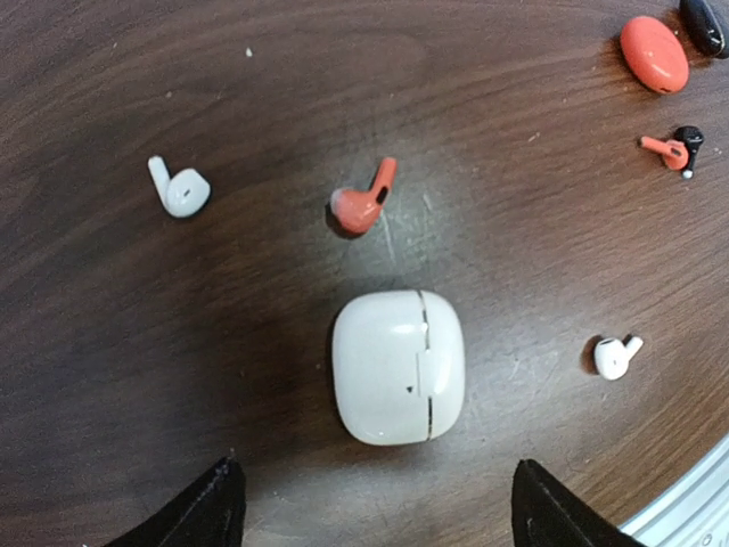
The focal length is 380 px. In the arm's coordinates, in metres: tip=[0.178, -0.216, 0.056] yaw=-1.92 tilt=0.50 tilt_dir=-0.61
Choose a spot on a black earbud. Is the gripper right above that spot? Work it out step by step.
Black earbud: pixel (689, 136)
Where the gripper would land: (366, 447)
Error right in the picture ≈ 0.184 m
Error up in the picture ≈ 0.143 m
Picture right, in the arm's axes = (cos(yaw), sin(yaw)) = (cos(-1.92), sin(-1.92)) = (-0.342, -0.940)
Picture up, in the arm's axes = (-sin(yaw), cos(yaw)) = (0.940, -0.342)
Move = error right * picture right + error up * picture up = 0.184 * (-0.342, -0.940) + 0.143 * (0.940, -0.342) = (0.071, -0.222) m
Goal = tip + move = (0.178, -0.216) + (0.071, -0.222) = (0.249, -0.438) m
Distance to move = sqrt(0.071^2 + (-0.222)^2) = 0.233 m
Lined up (within 0.02 m)? 0.233 >= 0.02, so no
